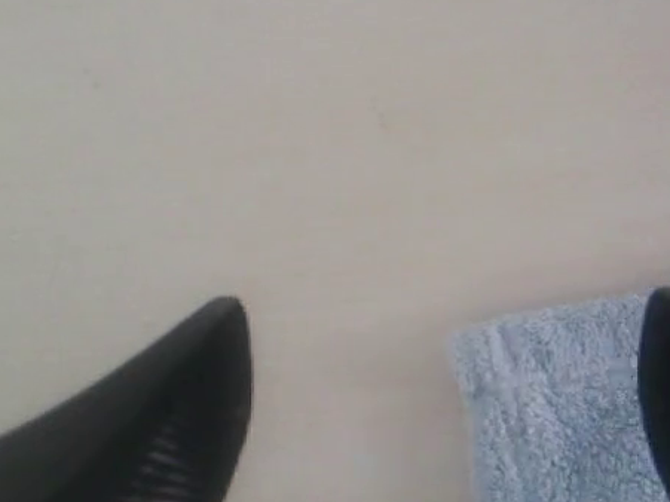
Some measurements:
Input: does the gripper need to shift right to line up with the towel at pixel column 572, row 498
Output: Yes.
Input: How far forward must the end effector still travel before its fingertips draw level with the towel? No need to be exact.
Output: 77 mm.
